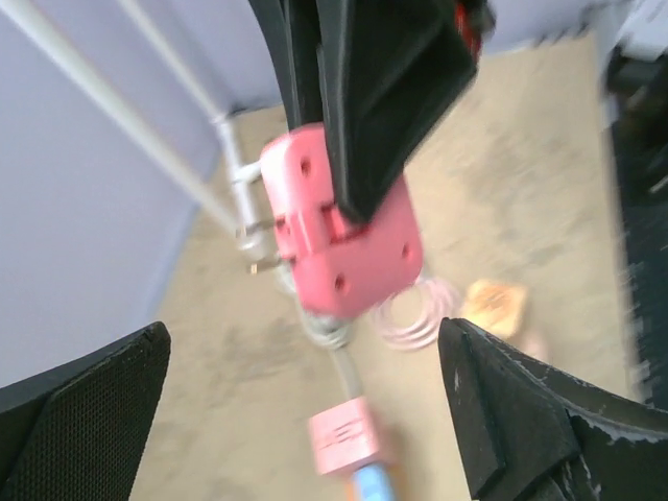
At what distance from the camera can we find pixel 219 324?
73.5 centimetres

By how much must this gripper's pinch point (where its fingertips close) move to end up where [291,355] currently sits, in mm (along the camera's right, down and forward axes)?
(-53, 124, 492)

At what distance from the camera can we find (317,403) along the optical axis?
584 millimetres

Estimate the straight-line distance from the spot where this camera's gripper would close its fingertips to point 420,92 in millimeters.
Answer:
97

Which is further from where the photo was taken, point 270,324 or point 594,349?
point 270,324

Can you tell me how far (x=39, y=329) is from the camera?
64.2cm

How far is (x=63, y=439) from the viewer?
84 millimetres

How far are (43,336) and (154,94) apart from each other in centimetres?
48.3

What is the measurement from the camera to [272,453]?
1.886 feet

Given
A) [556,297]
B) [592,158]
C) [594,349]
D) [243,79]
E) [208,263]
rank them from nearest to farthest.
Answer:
[594,349], [556,297], [592,158], [208,263], [243,79]

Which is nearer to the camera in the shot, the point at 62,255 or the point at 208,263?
the point at 62,255

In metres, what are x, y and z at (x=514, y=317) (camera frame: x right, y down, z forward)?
(0.176, 0.066, 0.438)

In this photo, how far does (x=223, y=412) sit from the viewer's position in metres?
0.643

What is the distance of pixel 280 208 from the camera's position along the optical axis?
0.151m

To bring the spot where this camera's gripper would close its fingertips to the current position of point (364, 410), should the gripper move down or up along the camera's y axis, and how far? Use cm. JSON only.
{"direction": "down", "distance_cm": 13.8}

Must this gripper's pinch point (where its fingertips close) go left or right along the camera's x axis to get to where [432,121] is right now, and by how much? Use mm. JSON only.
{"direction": "right", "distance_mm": 45}

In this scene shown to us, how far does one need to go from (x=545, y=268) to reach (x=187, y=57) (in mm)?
809

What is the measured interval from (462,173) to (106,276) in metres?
0.596

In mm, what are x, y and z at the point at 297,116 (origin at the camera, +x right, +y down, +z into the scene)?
(-13, -48, 163)

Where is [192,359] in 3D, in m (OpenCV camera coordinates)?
(-0.229, 0.176, 0.722)

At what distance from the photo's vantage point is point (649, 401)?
0.424 metres

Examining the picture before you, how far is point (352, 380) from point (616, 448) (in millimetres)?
536

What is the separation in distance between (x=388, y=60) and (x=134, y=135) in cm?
43.7

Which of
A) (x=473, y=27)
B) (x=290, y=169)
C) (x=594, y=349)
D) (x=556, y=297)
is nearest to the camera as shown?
(x=290, y=169)

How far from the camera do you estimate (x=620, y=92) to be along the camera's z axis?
48.8 cm

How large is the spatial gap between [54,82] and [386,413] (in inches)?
27.17

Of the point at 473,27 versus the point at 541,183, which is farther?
the point at 541,183
